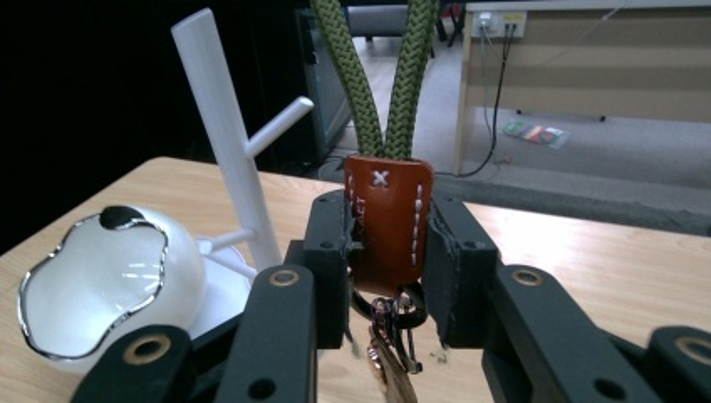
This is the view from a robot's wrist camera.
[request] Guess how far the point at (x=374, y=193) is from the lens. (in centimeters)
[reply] 9.0 cm
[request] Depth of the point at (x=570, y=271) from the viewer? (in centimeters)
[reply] 35.6 cm
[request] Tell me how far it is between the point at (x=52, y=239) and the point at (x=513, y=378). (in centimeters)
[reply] 58.5 cm
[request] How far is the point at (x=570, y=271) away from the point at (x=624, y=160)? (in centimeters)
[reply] 170.0 cm
